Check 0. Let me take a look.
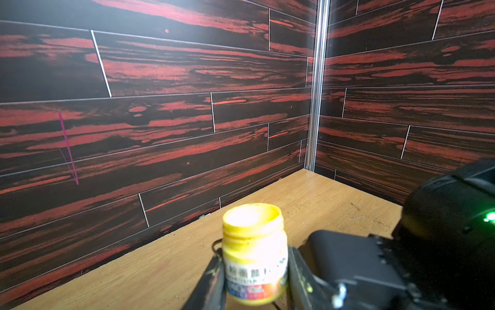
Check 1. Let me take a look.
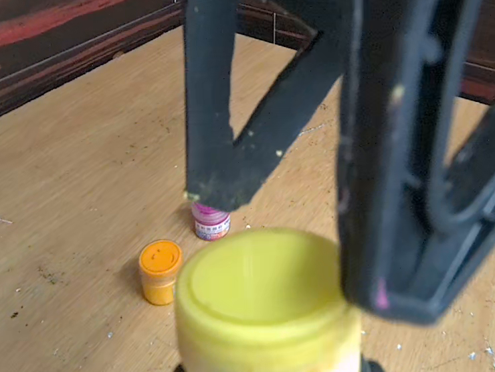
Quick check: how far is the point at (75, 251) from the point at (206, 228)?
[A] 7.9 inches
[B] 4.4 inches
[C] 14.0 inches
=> [B]
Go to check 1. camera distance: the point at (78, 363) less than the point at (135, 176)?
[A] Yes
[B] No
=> [A]
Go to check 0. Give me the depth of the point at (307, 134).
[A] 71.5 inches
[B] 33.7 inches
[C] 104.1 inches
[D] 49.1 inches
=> [B]
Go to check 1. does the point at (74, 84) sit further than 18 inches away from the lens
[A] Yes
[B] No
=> [A]
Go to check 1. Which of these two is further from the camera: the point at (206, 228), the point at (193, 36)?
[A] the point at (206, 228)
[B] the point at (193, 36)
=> [A]
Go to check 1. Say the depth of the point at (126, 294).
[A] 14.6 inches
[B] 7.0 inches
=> [A]
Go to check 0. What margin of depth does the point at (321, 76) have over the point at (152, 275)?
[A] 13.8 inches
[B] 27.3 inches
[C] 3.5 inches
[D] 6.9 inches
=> [A]
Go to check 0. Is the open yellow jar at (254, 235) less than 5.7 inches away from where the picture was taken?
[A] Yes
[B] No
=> [A]
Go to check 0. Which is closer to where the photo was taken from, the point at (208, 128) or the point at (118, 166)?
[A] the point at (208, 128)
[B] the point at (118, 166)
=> [B]
